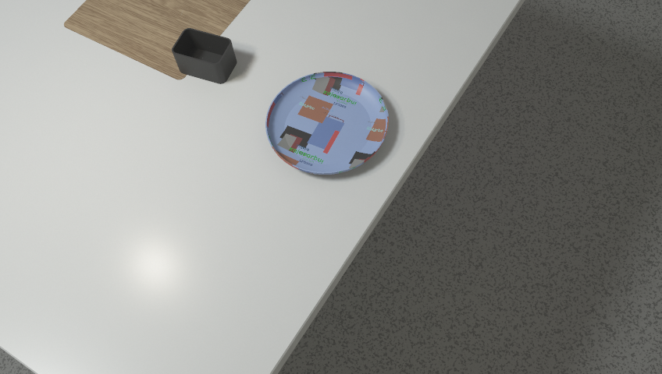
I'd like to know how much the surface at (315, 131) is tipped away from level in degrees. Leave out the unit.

0

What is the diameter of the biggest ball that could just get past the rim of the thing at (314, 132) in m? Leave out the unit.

0.188

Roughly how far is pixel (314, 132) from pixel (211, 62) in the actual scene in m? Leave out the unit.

0.232

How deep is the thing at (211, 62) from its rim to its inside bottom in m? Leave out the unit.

0.048

